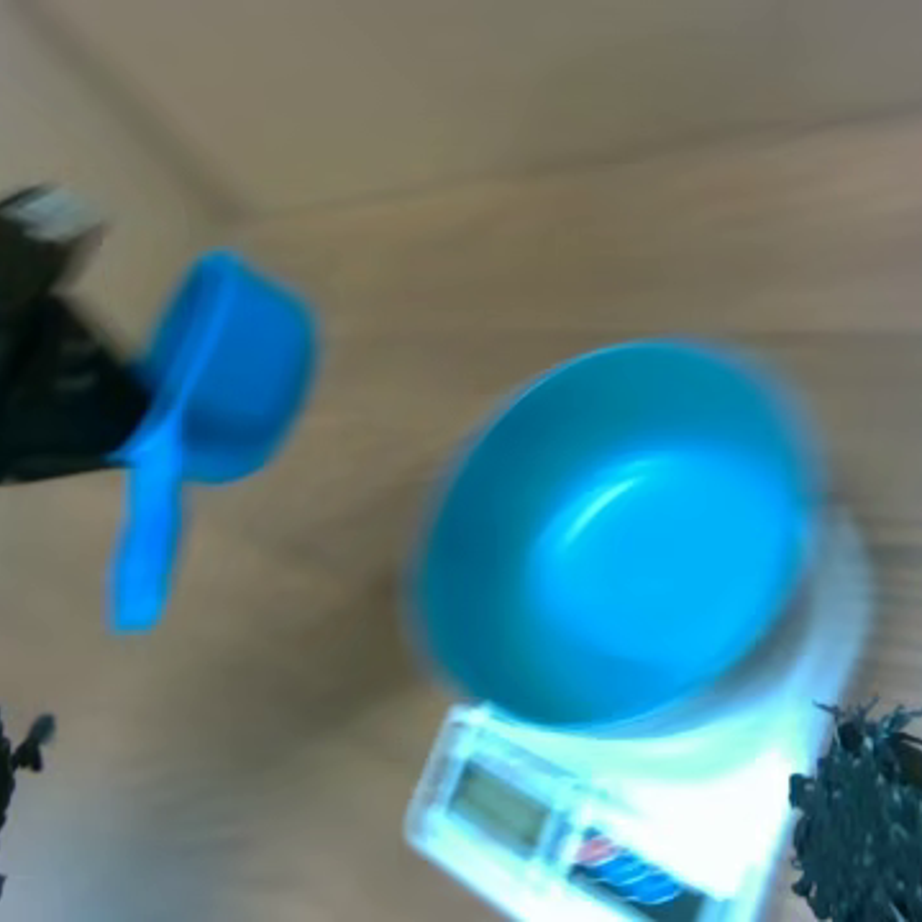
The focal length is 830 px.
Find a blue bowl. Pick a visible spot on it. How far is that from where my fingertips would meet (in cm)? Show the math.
Where the fingertips would meet: pixel (418, 762), depth: about 9.5 cm
Blue bowl: pixel (613, 562), depth: about 38.9 cm
Ahead = object depth - fingertip depth = 38.9 - 9.5 = 29.4 cm
Right of the fingertips: about 9.0 cm
Down from the fingertips: about 1.4 cm
Total distance = sqrt(ahead^2 + right^2 + down^2) = sqrt(29.4^2 + 9.0^2 + 1.4^2) = 30.8 cm
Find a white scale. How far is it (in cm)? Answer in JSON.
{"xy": [595, 831], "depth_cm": 34.3}
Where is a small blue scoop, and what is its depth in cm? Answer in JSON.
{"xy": [226, 370], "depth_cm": 29.8}
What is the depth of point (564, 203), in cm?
64.3
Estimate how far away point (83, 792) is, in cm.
59.4
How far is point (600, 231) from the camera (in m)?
0.596
